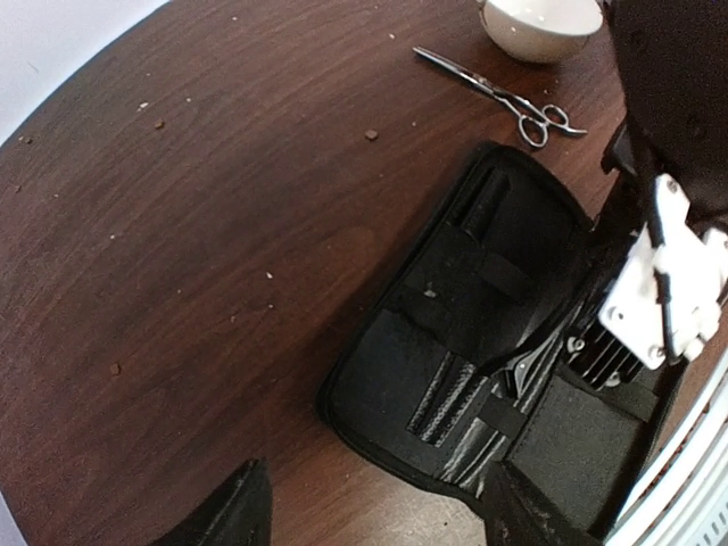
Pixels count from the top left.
left or right from the gripper to the black case @ (453,389):
right
jaw alignment to the white bowl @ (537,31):
right 124 mm, up 169 mm
the black case @ (453,389) offset from the fingertips along pointing direction:
111 mm
